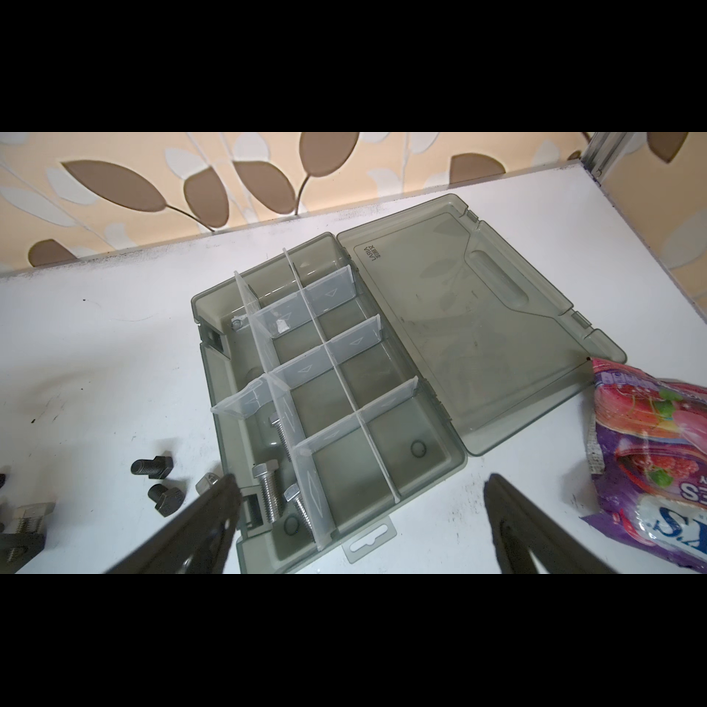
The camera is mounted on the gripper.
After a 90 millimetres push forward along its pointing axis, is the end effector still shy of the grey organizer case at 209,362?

Yes.

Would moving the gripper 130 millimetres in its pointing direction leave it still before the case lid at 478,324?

Yes.

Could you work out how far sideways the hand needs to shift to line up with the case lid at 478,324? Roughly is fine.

144 millimetres right.

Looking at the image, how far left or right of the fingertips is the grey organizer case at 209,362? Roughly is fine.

167 millimetres left.

